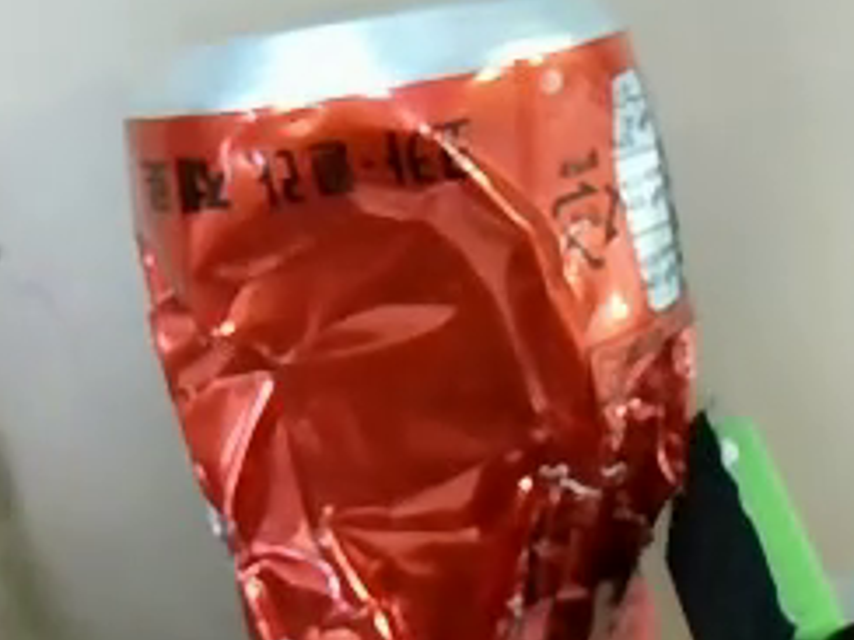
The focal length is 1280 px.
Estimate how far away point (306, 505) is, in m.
0.116
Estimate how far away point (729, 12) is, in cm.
15.8
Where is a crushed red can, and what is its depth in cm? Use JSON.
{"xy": [414, 389], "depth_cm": 11.3}
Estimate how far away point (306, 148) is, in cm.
11.2
